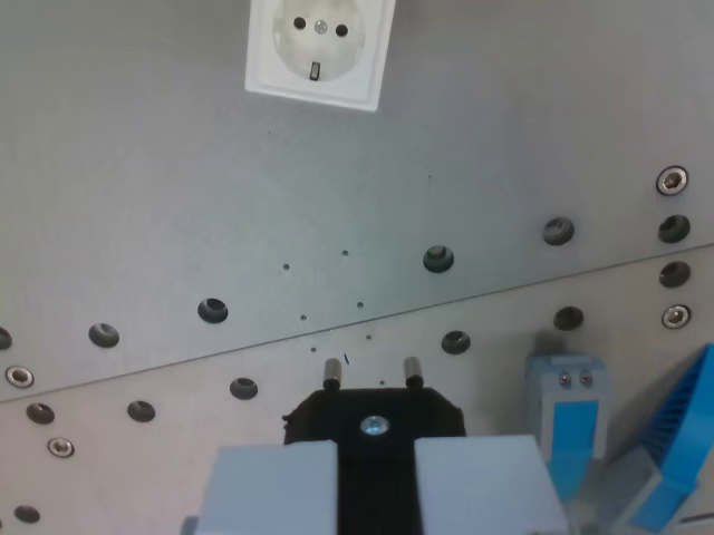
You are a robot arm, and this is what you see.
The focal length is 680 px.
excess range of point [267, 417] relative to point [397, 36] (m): 0.111
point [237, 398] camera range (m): 0.442
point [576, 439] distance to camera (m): 0.411
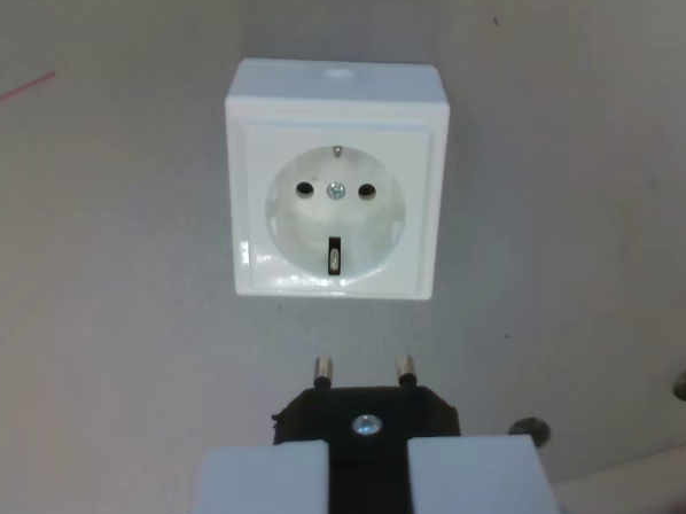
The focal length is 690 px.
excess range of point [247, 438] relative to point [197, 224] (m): 0.042
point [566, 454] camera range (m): 0.300
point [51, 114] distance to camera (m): 0.234
